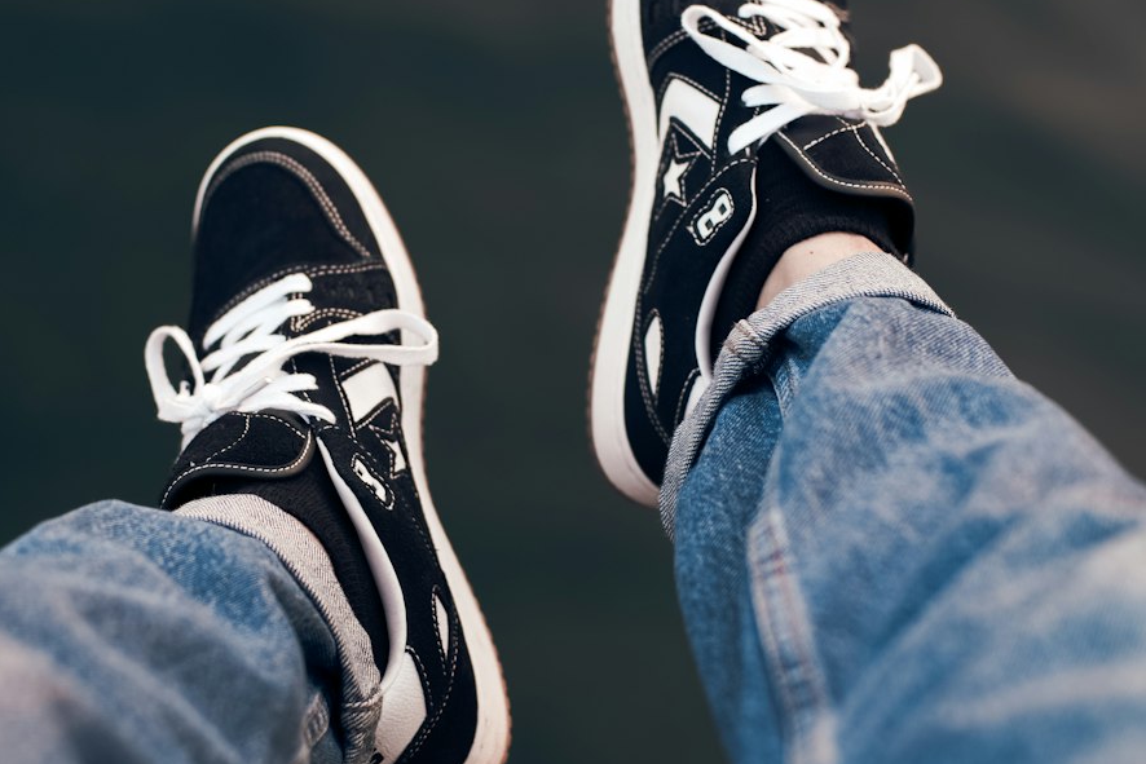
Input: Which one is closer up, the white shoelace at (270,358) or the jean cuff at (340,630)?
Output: The jean cuff.
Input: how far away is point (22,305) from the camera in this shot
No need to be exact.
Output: Approximately 28 inches.
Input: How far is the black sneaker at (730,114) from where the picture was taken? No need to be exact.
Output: Approximately 27 inches.
